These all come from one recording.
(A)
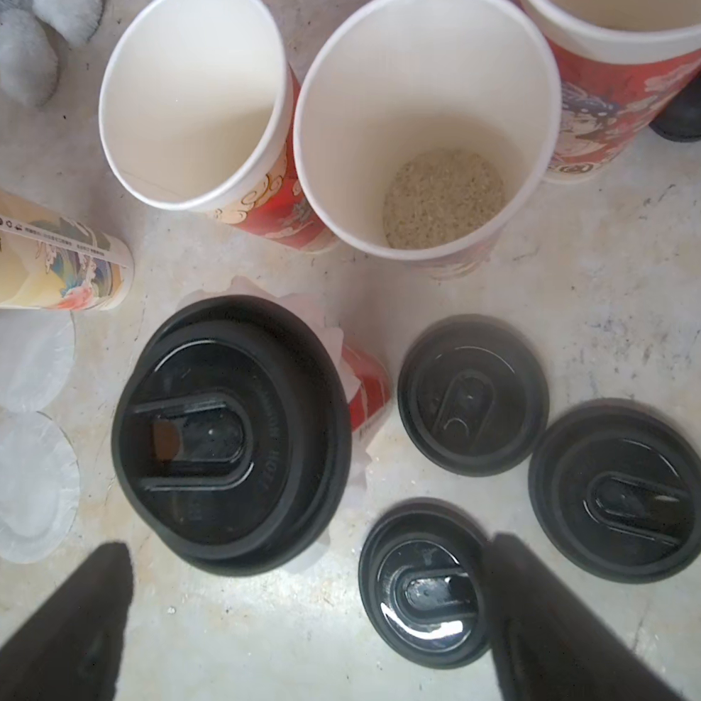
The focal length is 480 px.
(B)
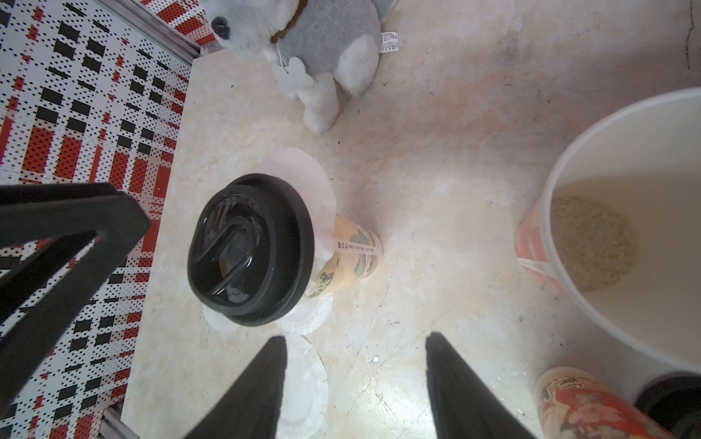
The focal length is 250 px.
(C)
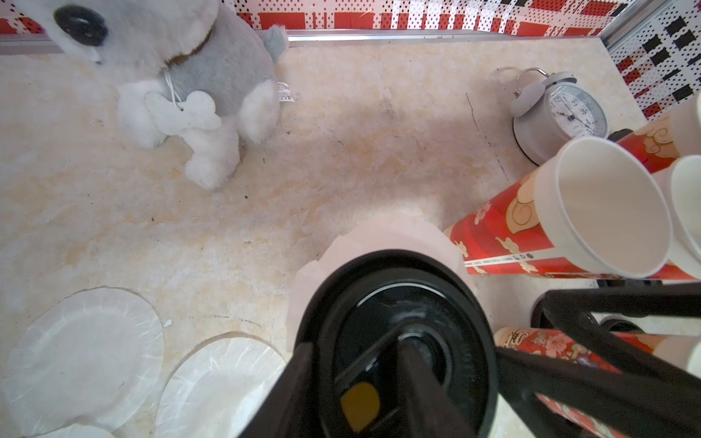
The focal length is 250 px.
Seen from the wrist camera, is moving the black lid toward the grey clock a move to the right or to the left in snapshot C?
Right.
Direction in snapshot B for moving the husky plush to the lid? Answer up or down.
Down.
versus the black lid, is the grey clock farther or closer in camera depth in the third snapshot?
Farther.
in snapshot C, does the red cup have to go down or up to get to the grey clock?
Up.
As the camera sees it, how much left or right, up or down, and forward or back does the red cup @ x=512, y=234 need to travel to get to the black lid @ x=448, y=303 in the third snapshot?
8.4 centimetres to the left, 2.0 centimetres down and 8.9 centimetres back.
